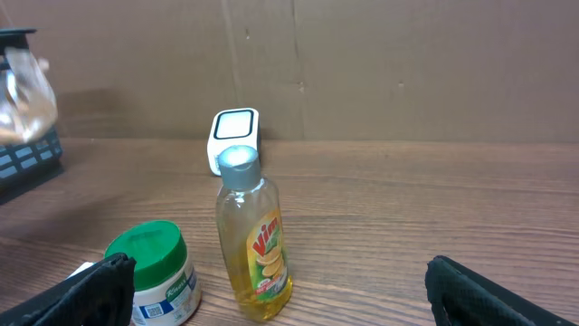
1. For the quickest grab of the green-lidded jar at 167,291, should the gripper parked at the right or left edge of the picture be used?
Left.
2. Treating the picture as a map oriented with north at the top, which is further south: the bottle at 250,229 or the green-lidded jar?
The green-lidded jar.
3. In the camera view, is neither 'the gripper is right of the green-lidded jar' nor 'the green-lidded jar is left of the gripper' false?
Yes.
